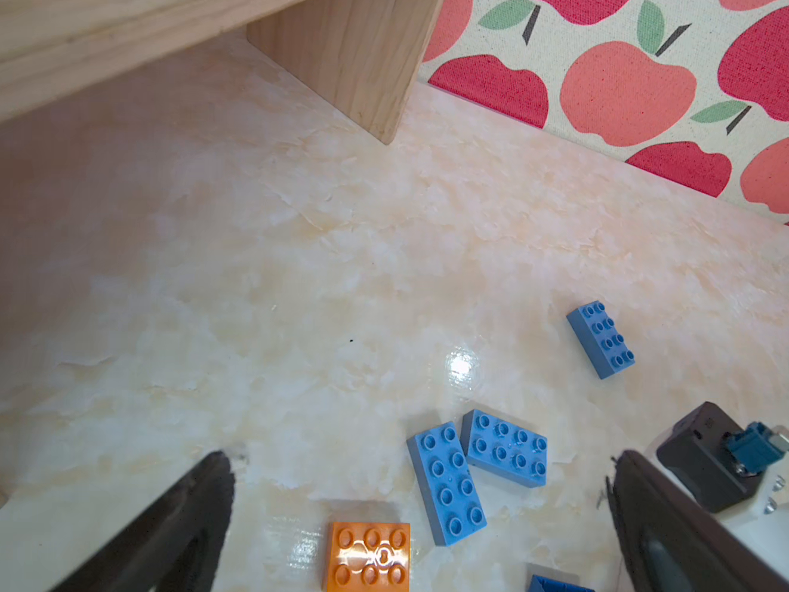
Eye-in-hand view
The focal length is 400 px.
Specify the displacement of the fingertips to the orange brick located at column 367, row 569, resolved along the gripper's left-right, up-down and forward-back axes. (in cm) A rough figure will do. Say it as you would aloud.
three centimetres to the left / seventeen centimetres down / six centimetres forward
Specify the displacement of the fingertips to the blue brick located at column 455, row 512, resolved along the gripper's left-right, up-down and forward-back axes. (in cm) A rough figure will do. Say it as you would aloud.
two centimetres to the right / eighteen centimetres down / ten centimetres forward
